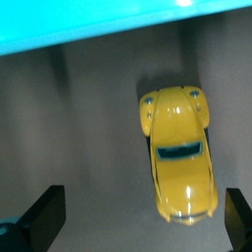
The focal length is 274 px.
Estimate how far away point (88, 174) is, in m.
0.219
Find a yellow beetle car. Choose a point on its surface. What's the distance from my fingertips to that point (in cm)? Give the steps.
Where the fingertips would meet: at (145, 203), depth ≈ 16.4 cm
Yellow beetle car: at (177, 153), depth ≈ 17.9 cm
Ahead = object depth - fingertip depth = 17.9 - 16.4 = 1.5 cm
Right of the fingertips ≈ 2.0 cm
Down from the fingertips ≈ -2.7 cm
Straight-line distance = √(ahead² + right² + down²) = √(1.5² + 2.0² + (-2.7)²) = 3.7 cm
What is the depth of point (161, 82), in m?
0.203
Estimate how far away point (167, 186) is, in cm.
18.0
